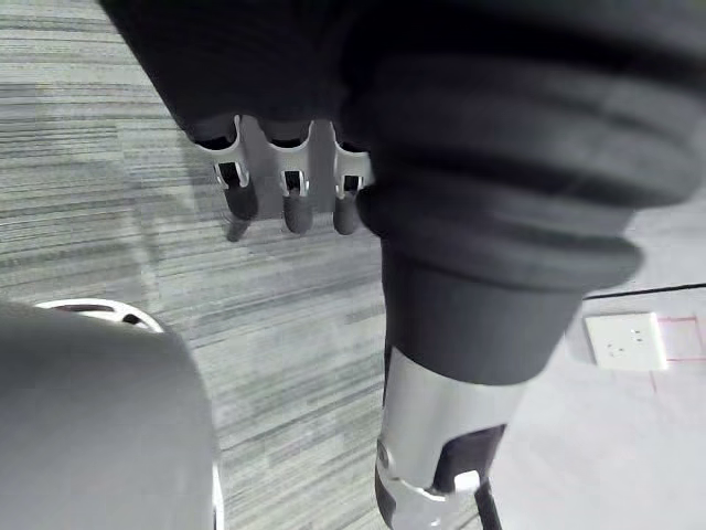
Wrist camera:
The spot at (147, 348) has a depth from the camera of 11.5 cm.
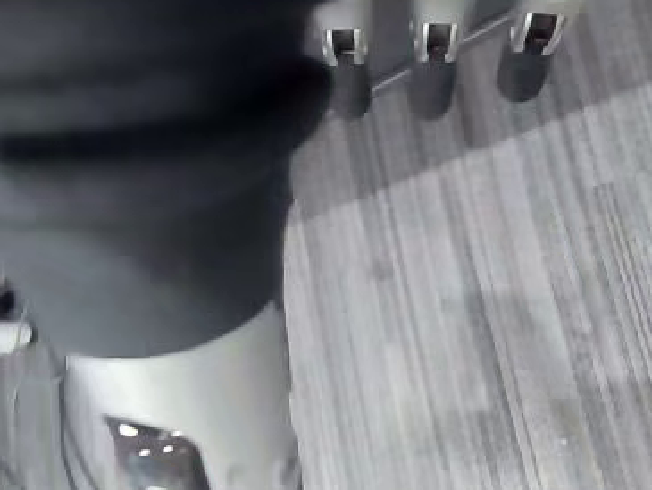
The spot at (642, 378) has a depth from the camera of 55.2 cm.
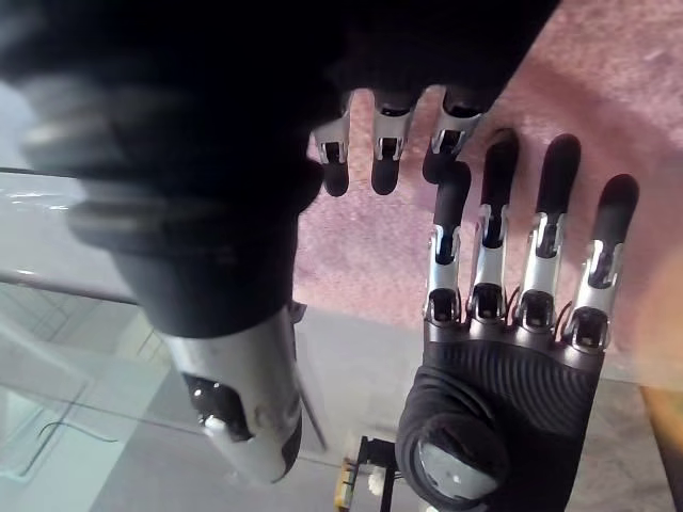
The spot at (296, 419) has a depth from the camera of 7.9 cm.
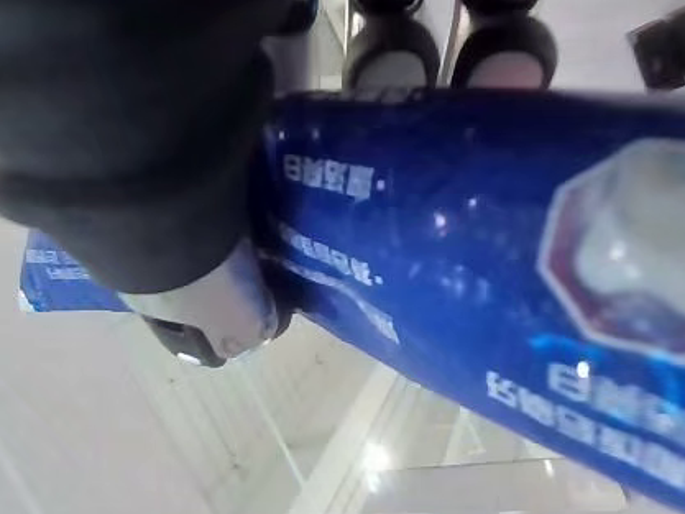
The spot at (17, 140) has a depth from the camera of 5.3 cm.
